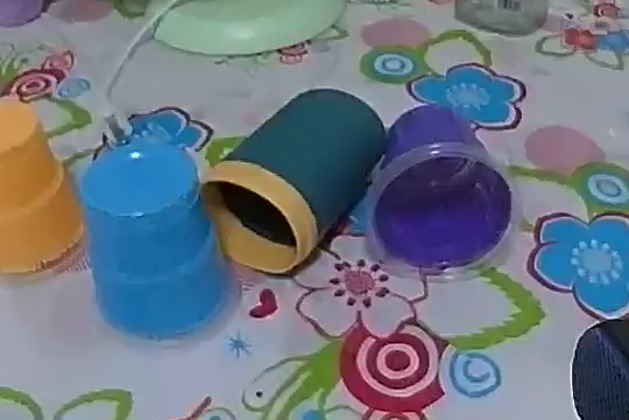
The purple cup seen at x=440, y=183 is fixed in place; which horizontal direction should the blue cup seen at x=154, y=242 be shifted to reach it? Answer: right
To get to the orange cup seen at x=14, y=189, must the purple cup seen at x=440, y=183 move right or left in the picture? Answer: left
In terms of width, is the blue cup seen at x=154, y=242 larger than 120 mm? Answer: No.
